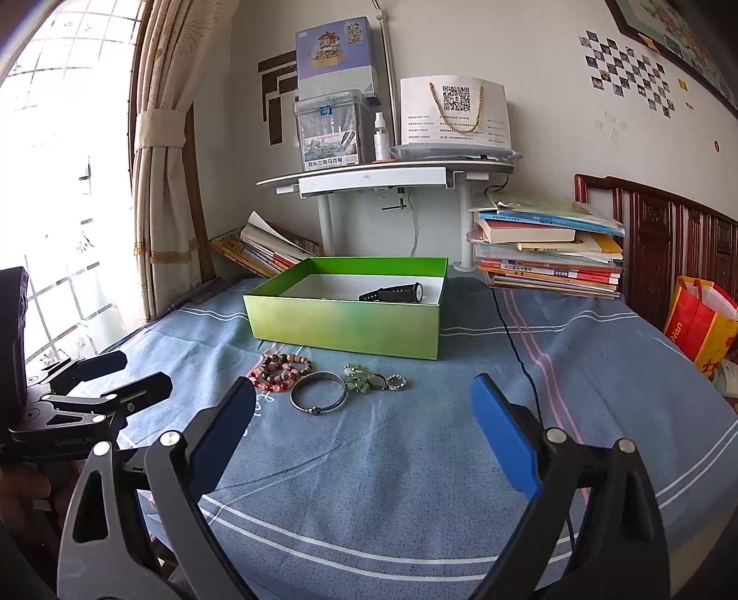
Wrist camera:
1. Roughly how far is the spot at pixel [343, 184] from the spot at pixel [425, 473] in the actual scene? (Unit: centimeters)
The 3D distance between the spot at pixel [343, 184] and the spot at pixel [425, 473] comes to 41.3 cm.
2. Which sits in front relative to the camera, the spot at pixel [343, 184] or the spot at pixel [425, 473]?
In the depth comparison of the spot at pixel [343, 184] and the spot at pixel [425, 473], the closer one is the spot at pixel [425, 473].
3. In this picture, how far from the camera is the spot at pixel [551, 361]? (Unit: centimeters)
The spot at pixel [551, 361] sits 27.7 cm from the camera.
4. I'd like the distance from the camera to the spot at pixel [301, 282]. (Unit: centimeters)
The spot at pixel [301, 282] is at a depth of 54.0 cm.
